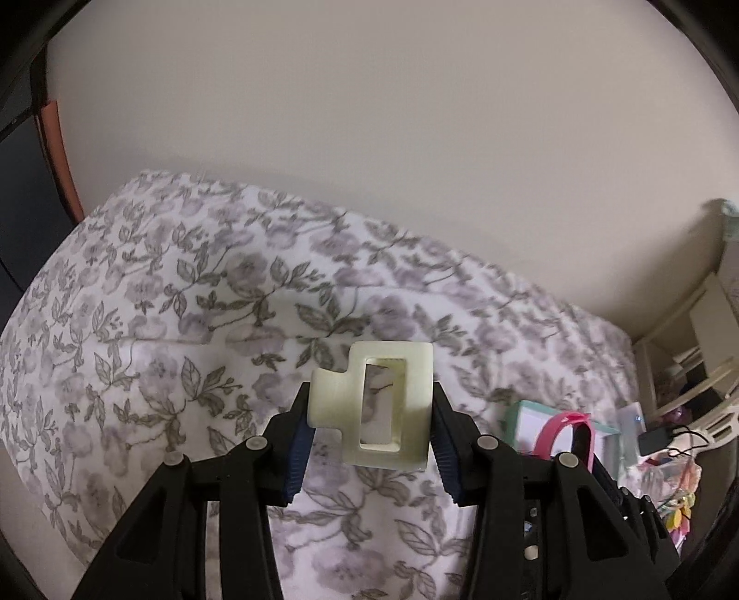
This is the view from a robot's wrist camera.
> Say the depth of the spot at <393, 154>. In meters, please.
Around 0.394 m.
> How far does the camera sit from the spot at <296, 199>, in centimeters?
Around 47.9 cm.
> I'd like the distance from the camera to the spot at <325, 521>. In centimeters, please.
Around 22.3 cm.
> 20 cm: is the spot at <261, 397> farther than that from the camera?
Yes.
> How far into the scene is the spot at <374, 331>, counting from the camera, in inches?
Around 13.8 in.
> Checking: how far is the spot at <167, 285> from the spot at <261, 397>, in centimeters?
Around 22.5 cm.
